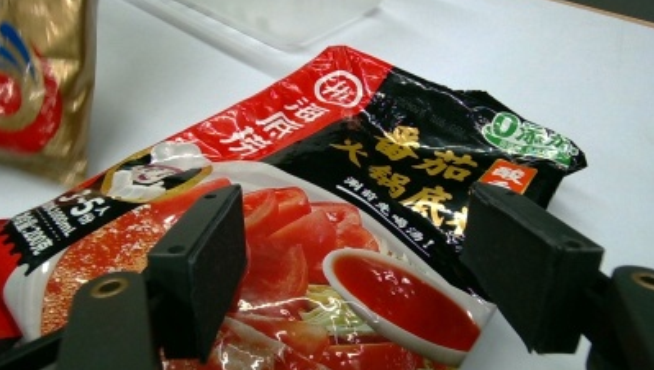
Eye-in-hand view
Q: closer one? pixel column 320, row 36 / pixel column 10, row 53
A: Pixel column 10, row 53.
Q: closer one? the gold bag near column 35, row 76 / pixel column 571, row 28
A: The gold bag near column 35, row 76.
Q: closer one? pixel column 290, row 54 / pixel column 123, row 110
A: Pixel column 123, row 110.
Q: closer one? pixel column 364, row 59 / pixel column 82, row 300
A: Pixel column 82, row 300.
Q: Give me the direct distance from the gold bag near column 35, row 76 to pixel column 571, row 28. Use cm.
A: 39.1 cm.
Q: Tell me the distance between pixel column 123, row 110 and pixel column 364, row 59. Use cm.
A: 14.9 cm.
